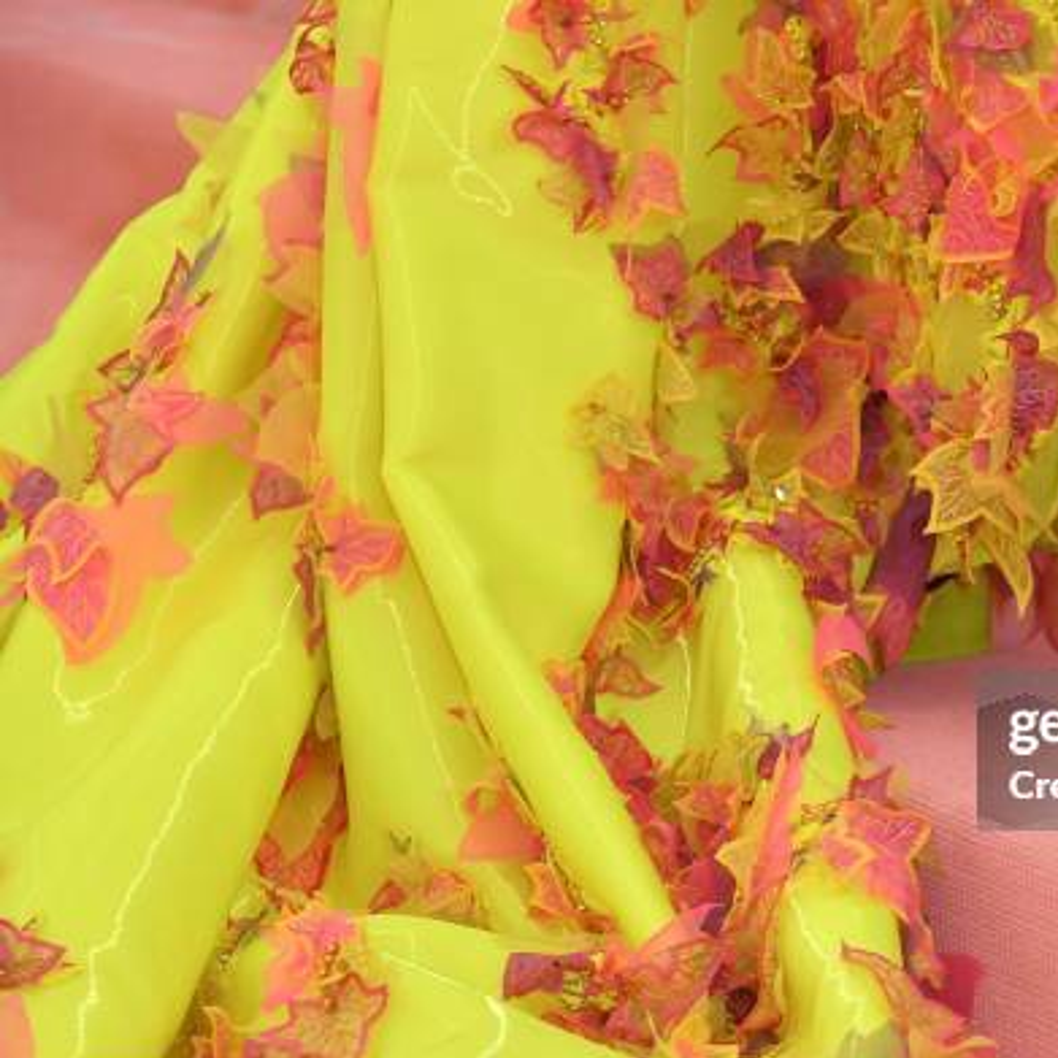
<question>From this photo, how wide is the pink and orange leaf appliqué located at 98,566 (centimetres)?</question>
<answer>9.7 cm.</answer>
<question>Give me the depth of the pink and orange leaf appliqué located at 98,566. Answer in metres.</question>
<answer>1.962 m.</answer>
